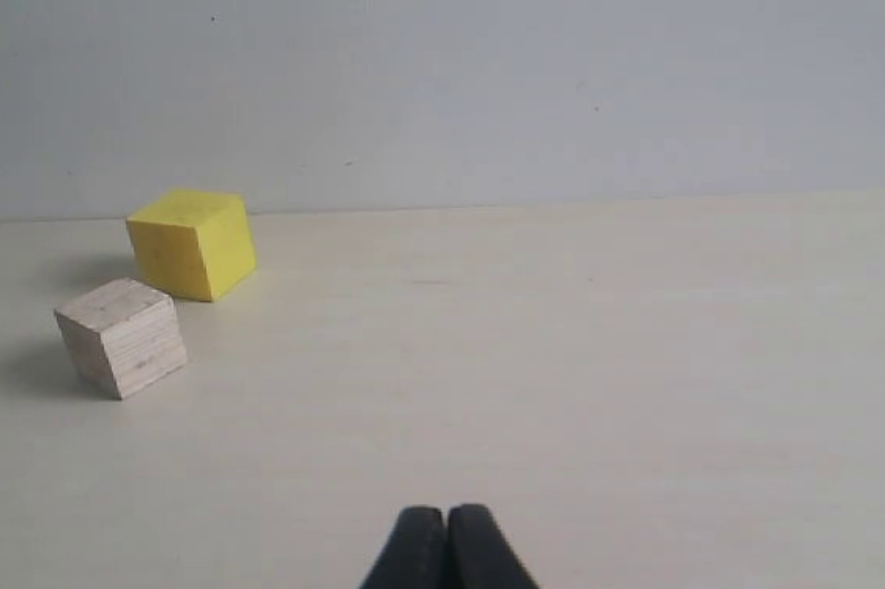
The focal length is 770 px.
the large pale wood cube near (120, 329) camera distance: 0.456 metres.
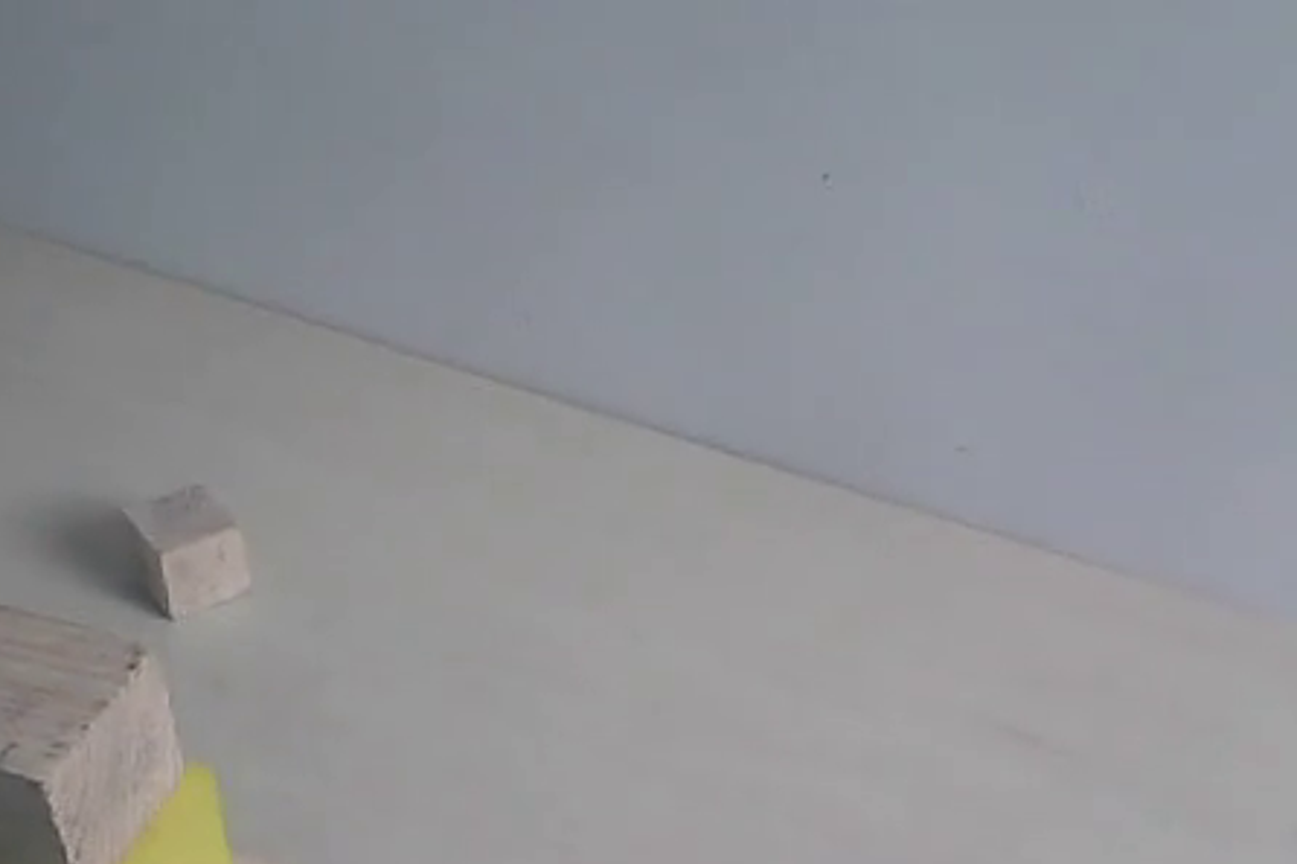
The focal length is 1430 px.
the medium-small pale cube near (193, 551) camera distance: 0.643 metres.
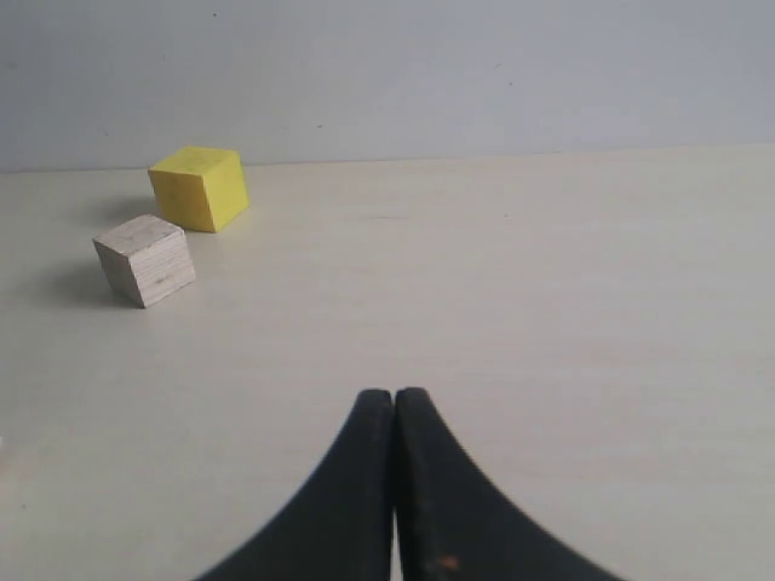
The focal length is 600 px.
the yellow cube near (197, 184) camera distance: 0.544 metres.
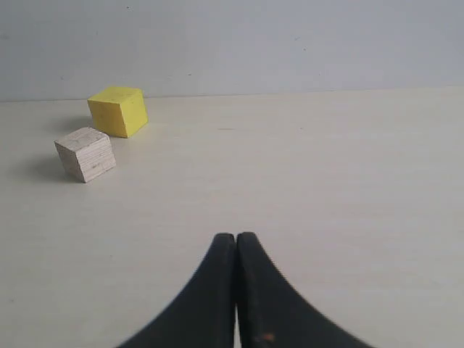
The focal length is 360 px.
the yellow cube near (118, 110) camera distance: 0.544 metres.
